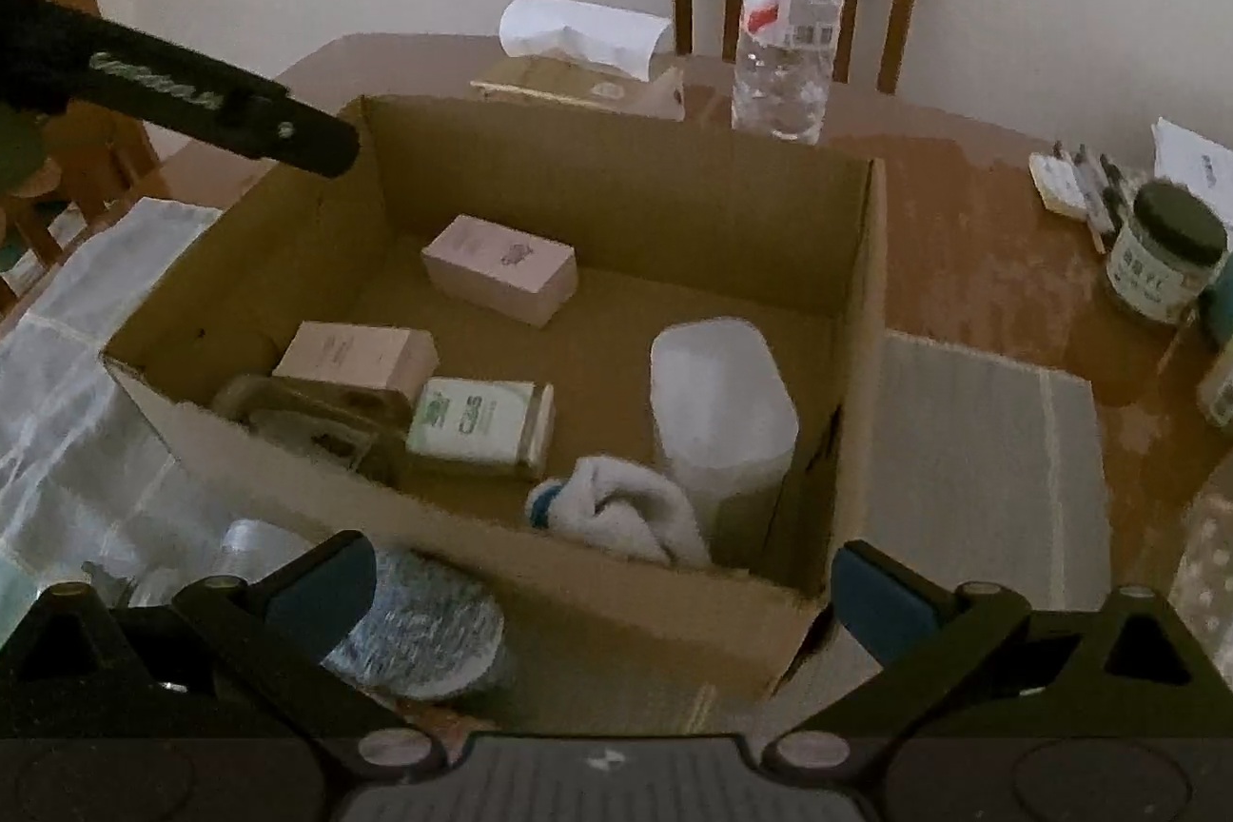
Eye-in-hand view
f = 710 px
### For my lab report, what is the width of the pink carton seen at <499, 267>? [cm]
4.6 centimeters

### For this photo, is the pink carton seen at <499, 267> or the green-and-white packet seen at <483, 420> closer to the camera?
the green-and-white packet

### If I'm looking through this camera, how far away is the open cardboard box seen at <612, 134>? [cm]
33.5 centimeters

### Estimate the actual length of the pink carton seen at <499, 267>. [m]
0.087 meters

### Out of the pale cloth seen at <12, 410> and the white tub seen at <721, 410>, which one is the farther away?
the pale cloth

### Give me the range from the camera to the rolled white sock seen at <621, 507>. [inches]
9.0 inches

